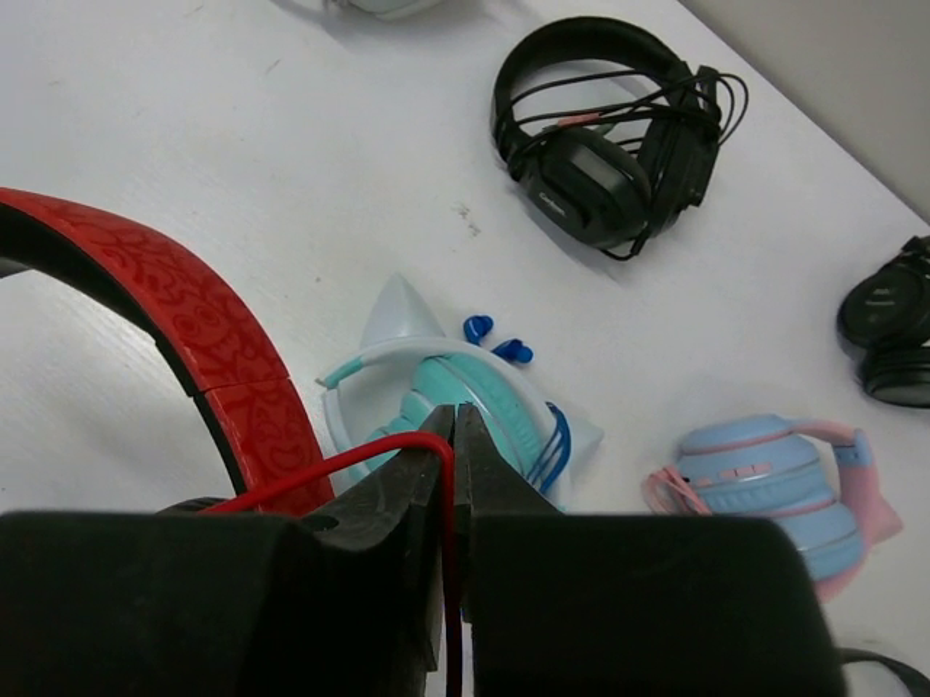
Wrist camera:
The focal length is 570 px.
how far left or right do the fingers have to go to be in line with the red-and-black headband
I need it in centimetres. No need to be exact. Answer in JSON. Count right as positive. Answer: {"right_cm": -7}
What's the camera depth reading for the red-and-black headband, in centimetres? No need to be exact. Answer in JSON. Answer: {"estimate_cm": 12}
